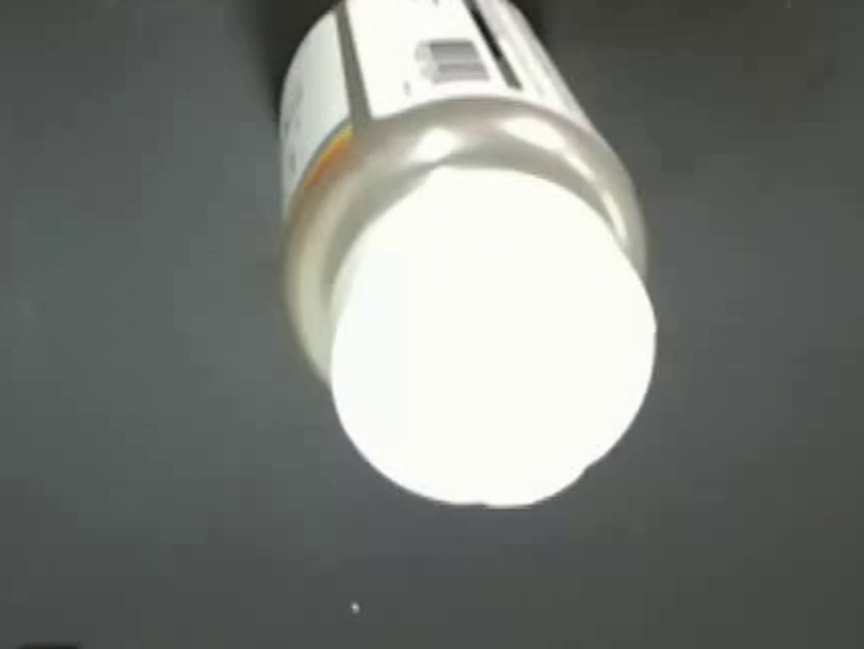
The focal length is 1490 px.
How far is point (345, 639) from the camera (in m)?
0.345
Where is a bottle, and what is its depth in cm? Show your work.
Position in the image: (463, 250)
Opposite edges: (283, 261), (639, 218)
Size in the image = √((639 - 283)² + (261 - 218)²) = 359 px
True size ≈ 4.7 cm
Depth = focal length · true size / size in the image = 1490 · 4.7 / 359 = 19.5 cm
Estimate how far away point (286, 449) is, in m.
0.317
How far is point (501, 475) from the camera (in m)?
0.190
